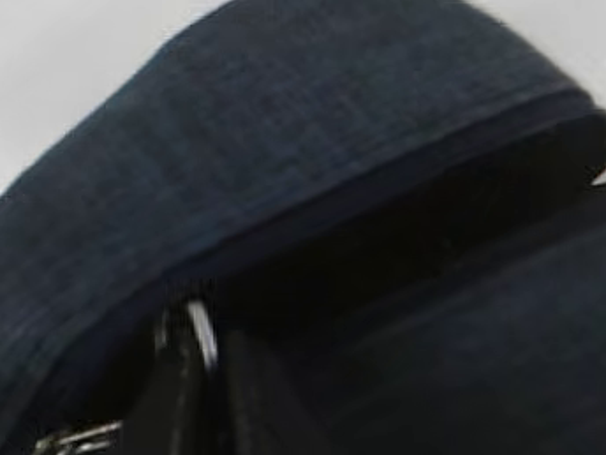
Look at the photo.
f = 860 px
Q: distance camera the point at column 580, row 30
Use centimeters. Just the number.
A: 35.6
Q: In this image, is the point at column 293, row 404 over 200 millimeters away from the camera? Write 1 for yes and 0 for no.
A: 0
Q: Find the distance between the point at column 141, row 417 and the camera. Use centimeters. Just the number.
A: 9.4
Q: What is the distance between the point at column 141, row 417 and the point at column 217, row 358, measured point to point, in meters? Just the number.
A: 0.017
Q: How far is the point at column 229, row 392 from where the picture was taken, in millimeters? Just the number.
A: 102
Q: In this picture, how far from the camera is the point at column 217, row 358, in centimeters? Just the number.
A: 11.0
